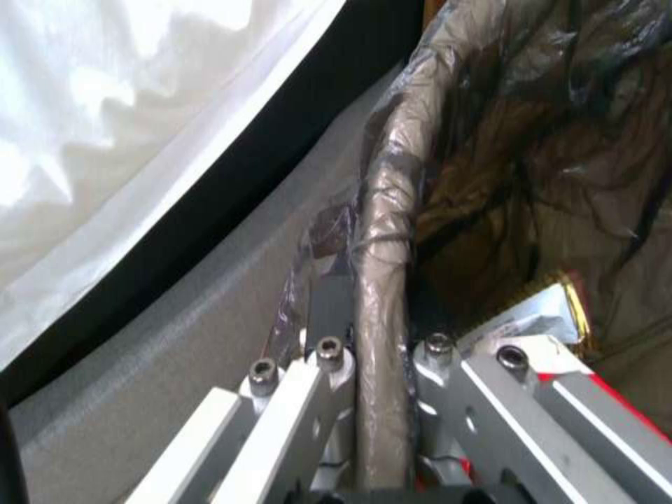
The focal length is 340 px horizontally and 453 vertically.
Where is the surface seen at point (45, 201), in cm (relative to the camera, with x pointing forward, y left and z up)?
(24.2, 20.8, 2.8)

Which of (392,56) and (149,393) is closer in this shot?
(149,393)

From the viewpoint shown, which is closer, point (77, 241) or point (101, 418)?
point (77, 241)

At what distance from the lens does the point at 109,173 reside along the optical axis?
0.822ft

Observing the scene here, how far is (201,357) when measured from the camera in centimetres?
44.0

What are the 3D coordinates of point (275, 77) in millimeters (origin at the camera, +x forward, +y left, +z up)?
(293, 52, 114)

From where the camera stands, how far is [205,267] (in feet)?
1.417

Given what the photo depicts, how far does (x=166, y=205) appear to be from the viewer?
28.6 centimetres

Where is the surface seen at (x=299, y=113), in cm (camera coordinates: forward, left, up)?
(44.7, 4.8, 13.7)

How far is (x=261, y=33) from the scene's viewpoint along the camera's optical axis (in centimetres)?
27.3

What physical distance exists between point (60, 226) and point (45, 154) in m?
0.051

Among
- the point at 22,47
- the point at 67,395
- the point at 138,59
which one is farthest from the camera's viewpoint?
the point at 67,395

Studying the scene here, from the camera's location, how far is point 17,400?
0.361 metres

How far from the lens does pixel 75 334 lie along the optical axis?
36.7cm

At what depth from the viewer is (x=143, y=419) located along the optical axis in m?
0.421

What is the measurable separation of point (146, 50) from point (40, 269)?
162 millimetres

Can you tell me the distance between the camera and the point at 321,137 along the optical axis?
51.9 centimetres

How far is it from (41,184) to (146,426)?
28.1 cm

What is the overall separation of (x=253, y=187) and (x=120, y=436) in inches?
11.03

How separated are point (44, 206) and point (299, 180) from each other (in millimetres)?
295

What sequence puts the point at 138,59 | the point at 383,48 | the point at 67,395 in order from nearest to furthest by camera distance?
the point at 138,59 < the point at 67,395 < the point at 383,48

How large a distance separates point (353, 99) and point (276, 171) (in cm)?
15.2

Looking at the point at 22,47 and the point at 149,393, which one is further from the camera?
the point at 149,393
